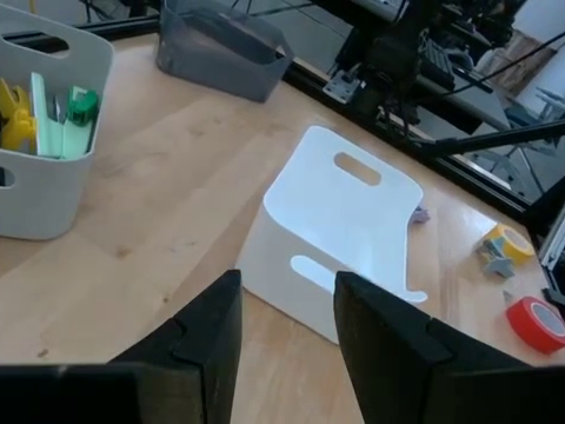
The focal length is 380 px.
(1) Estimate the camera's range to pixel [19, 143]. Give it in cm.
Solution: around 27.5 cm
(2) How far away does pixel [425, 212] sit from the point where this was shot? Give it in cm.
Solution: around 54.0 cm
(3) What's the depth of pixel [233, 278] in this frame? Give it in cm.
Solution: around 9.9 cm
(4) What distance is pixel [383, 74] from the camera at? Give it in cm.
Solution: around 69.5 cm
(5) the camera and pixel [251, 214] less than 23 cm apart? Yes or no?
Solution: no
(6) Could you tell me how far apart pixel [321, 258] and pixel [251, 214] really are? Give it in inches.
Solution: around 5.6 in
